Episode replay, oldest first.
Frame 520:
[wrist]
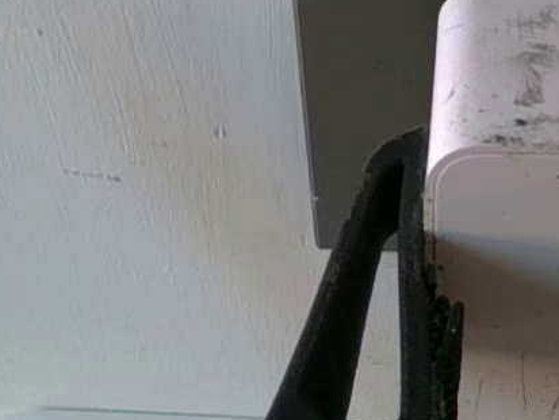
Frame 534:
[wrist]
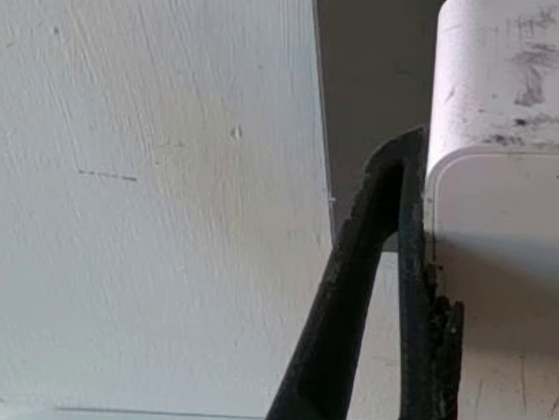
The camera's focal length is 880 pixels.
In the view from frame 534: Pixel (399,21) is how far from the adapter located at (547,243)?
roughly 7.5 centimeters
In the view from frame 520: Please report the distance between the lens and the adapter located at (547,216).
roughly 9.8 centimeters
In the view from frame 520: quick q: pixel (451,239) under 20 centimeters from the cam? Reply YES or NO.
YES
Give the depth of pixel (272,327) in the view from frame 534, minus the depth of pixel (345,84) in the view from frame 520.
5.5 centimeters
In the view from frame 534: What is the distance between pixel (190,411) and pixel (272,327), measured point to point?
roughly 4.2 centimeters
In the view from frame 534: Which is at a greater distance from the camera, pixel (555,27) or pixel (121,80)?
pixel (121,80)
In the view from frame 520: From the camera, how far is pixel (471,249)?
roughly 10.2 centimeters
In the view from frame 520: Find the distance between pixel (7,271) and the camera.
roughly 23.8 centimeters
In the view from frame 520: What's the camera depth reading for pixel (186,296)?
roughly 23.0 centimeters
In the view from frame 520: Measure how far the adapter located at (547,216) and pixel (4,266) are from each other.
roughly 17.0 centimeters
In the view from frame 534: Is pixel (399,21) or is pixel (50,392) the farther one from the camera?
pixel (50,392)
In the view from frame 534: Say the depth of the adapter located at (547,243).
roughly 10.1 centimeters
